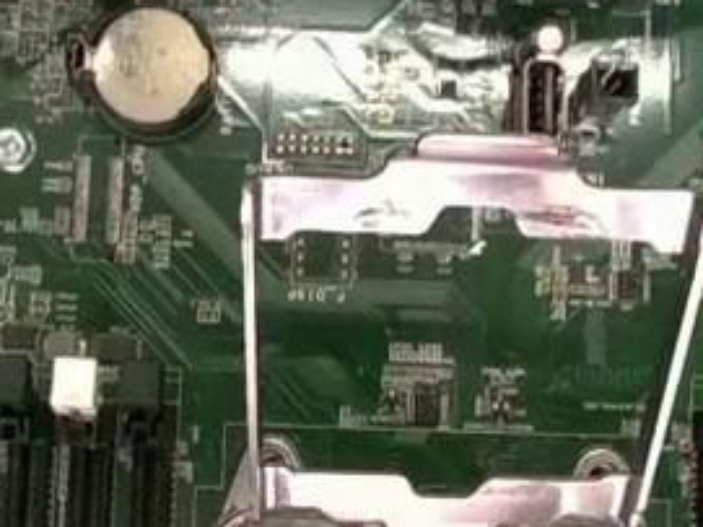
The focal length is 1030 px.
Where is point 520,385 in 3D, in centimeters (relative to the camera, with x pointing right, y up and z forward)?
(2.9, -2.1, 17.4)

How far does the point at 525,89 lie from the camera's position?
168mm

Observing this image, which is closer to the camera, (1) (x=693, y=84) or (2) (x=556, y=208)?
(2) (x=556, y=208)

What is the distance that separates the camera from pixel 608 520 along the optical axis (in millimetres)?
167

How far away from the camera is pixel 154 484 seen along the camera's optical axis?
0.554 ft

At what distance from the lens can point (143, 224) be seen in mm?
177

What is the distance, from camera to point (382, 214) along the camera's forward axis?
0.437 ft

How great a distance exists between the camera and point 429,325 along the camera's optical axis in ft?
0.576

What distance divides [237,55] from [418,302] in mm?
53

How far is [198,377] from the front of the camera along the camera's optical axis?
0.569 feet

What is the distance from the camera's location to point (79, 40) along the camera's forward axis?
6.90 inches

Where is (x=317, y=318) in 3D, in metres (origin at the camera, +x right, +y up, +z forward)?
(-0.006, -0.009, 0.175)

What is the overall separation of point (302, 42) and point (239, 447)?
0.071 metres

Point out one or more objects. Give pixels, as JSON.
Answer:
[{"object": "load plate", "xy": [468, 208]}]

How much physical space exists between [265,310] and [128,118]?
3.9 cm

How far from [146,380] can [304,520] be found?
0.034 metres
